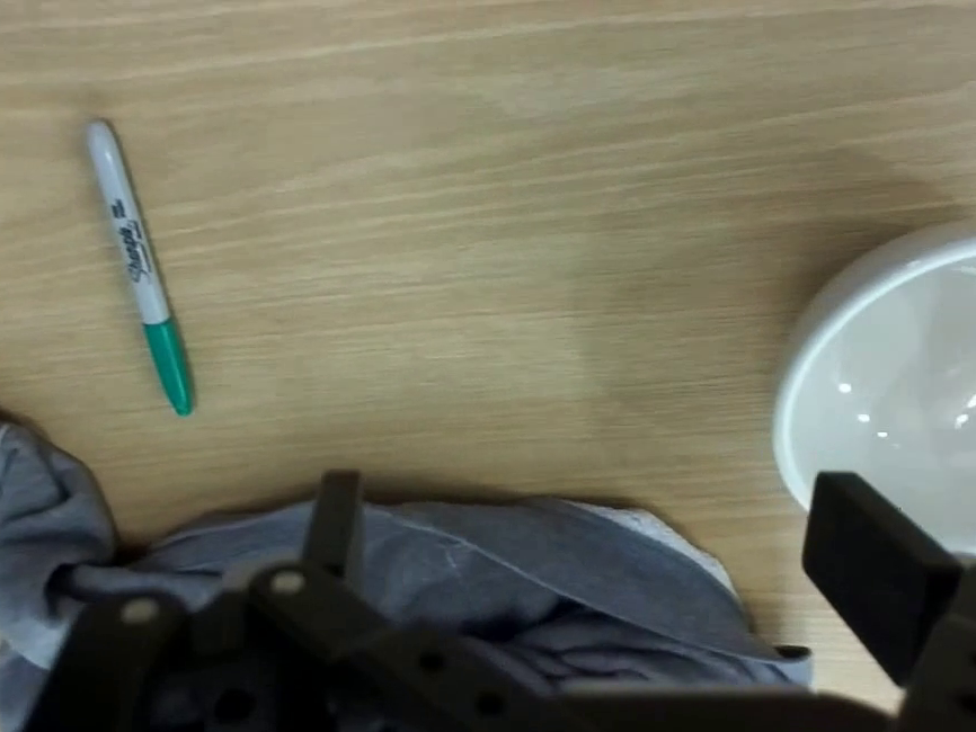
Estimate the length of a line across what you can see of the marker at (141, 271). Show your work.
Real size ≈ 13.5 cm
Endpoints: (96, 121), (186, 415)
Size in pixels = √((186 − 96)² + (415 − 121)²) = 307 px
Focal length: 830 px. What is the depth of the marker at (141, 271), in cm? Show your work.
Distance = focal length × real size ÷ size in pixels = 830 × 13.5 ÷ 307 = 36.5 cm
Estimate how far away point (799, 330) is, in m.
0.298
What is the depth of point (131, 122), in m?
0.328
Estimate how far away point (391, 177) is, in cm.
32.7
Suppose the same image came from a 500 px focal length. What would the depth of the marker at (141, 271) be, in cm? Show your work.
Distance = focal length × real size ÷ size in pixels = 500 × 13.5 ÷ 307 = 22.0 cm
